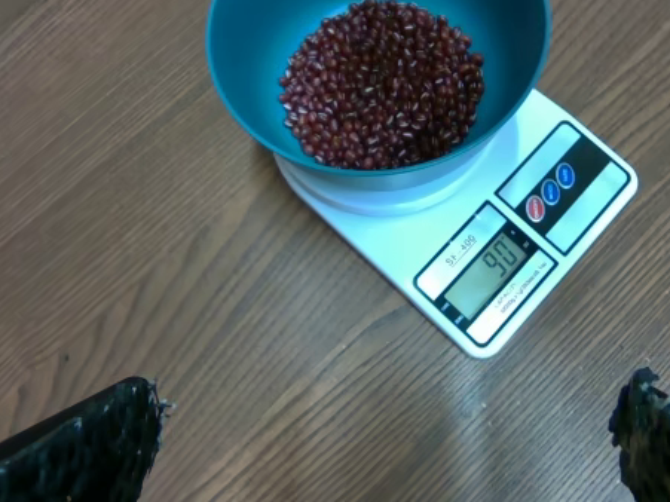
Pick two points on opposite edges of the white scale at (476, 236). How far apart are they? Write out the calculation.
True size ≈ 15.0 cm
Edges: (375, 266), (537, 92)
Size in the image = √((537 - 375)² + (266 - 92)²) = 238 px
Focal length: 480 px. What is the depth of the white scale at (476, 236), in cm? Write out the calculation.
Distance from the camera = focal length × true size / size in the image = 480 × 15.0 / 238 = 30.3 cm
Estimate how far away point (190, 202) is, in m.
0.320
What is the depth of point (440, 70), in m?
0.281
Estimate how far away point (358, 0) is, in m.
0.303
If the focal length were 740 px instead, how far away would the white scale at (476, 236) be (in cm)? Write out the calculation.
Distance from the camera = focal length × true size / size in the image = 740 × 15.0 / 238 = 46.6 cm
